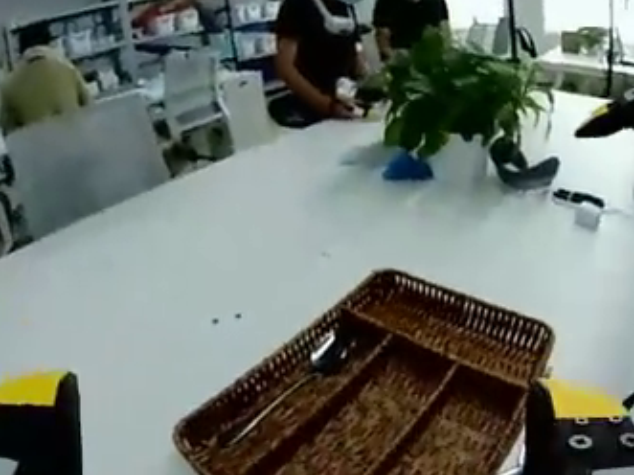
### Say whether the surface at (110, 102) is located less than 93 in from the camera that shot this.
Yep

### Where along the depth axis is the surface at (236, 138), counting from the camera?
Estimated at 306.3 cm.

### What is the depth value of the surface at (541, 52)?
442.5 cm, roughly.

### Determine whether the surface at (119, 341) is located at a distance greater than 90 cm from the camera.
Nope

